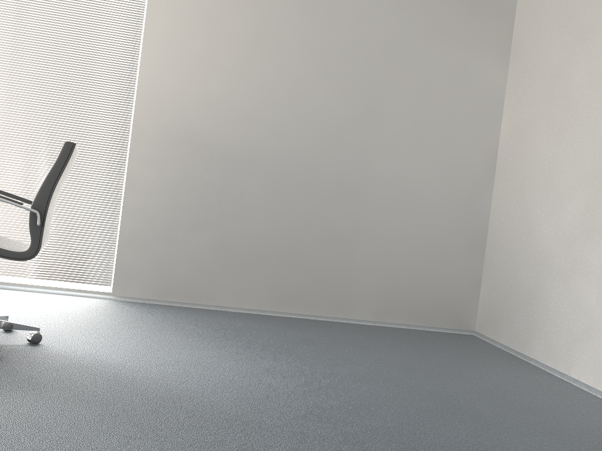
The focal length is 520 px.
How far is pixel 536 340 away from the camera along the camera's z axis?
3.72 metres

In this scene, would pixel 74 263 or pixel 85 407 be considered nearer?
pixel 85 407

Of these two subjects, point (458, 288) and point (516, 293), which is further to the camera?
point (458, 288)

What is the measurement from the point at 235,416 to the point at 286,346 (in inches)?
49.2

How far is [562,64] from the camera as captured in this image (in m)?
3.81

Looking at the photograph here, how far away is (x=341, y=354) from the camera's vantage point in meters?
3.27

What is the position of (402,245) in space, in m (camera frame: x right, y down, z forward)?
(0.88, 0.17, 4.48)

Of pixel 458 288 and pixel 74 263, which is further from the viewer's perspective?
pixel 458 288

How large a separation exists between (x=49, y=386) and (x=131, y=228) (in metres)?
2.14

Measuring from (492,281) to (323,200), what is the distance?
1.59m

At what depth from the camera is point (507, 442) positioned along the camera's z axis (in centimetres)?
215

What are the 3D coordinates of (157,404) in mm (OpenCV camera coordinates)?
(-573, 717, 2088)

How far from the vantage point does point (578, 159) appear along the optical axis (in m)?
3.51

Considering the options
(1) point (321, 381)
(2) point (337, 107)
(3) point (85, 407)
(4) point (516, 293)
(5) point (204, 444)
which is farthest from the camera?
(2) point (337, 107)

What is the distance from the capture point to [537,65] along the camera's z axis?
413cm

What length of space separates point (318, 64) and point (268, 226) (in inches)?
55.6

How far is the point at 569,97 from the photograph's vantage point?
12.1 feet

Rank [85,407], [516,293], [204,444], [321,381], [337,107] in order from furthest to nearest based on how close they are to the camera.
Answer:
[337,107] > [516,293] > [321,381] > [85,407] > [204,444]

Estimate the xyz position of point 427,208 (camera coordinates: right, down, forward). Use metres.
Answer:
(1.09, -0.15, 4.50)

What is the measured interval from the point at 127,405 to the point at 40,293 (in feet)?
7.89

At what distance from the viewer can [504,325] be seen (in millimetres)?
4145

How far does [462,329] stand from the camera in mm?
4577

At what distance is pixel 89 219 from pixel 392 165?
254 centimetres
